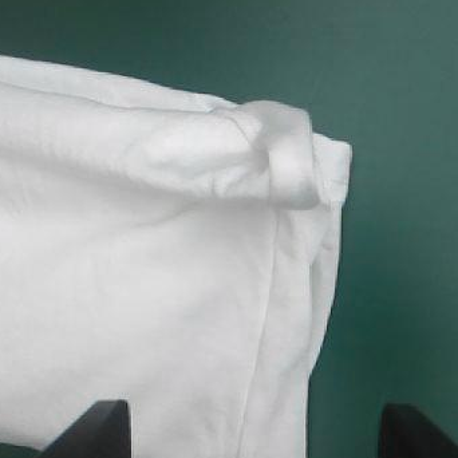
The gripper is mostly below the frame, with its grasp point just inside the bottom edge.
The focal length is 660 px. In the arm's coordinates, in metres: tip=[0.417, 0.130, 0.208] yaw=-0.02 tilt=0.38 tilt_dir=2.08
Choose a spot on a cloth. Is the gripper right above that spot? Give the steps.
Cloth: pixel (52, 239)
Where the gripper would land: (313, 354)
Gap right in the picture: about -0.100 m
Gap up in the picture: about 0.039 m
Picture right, in the arm's axes = (cos(yaw), sin(yaw)) = (cos(-0.02), sin(-0.02)) = (1.000, -0.020)
Picture up, in the arm's axes = (-sin(yaw), cos(yaw)) = (0.020, 1.000)
Move = gap right * picture right + gap up * picture up = -0.100 * (1.000, -0.020) + 0.039 * (0.020, 1.000) = (-0.099, 0.041) m
Goal = tip + move = (0.417, 0.130) + (-0.099, 0.041) = (0.318, 0.171) m
Distance to move = sqrt((-0.099)^2 + 0.041^2) = 0.107 m
Lined up (within 0.02 m)? 0.107 >= 0.02, so no
